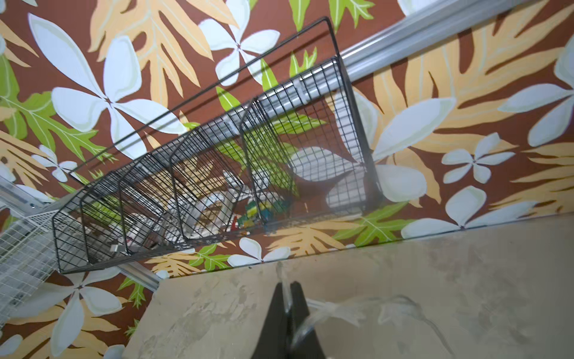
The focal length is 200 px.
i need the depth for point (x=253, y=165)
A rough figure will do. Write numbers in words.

thirty-nine centimetres

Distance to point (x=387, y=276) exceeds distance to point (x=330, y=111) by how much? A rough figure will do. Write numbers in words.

eleven centimetres

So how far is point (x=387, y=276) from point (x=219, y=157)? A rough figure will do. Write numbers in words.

forty-one centimetres

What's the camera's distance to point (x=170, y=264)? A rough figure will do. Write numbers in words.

seventy centimetres

